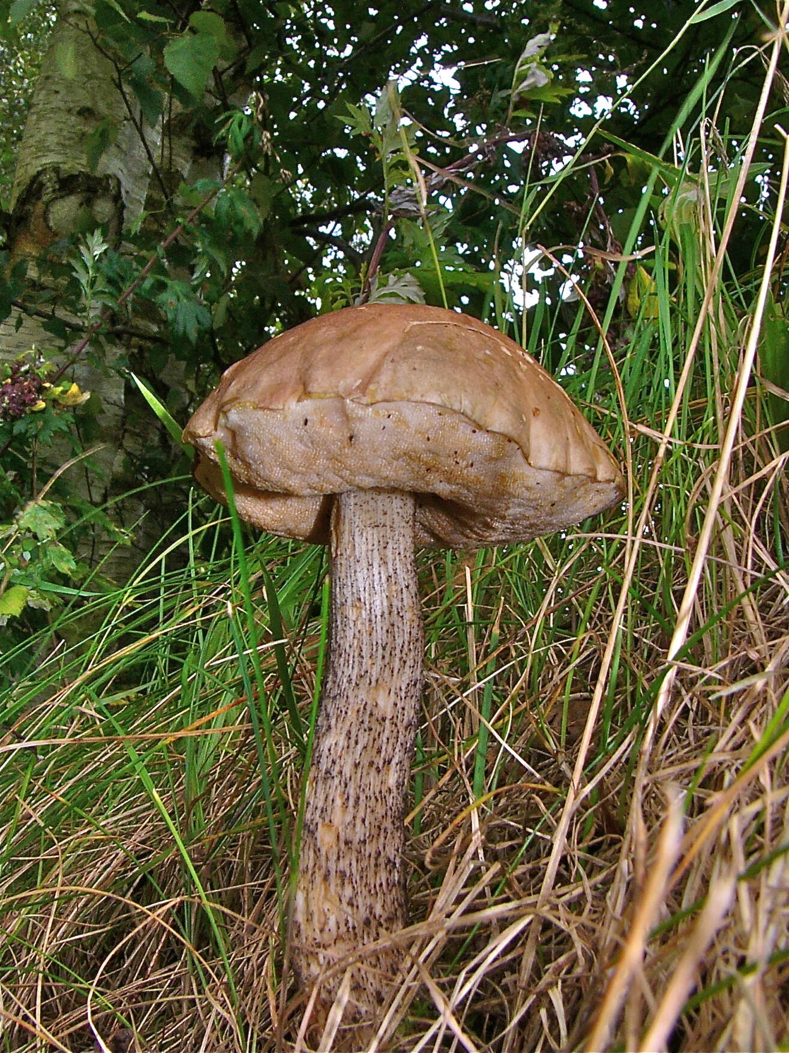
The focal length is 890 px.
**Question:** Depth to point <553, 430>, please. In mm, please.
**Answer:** 214

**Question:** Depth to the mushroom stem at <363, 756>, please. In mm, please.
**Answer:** 231

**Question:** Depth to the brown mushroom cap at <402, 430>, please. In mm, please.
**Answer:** 206

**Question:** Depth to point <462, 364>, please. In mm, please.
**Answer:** 204

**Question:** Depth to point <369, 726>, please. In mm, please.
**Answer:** 234

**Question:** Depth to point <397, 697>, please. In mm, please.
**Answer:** 238

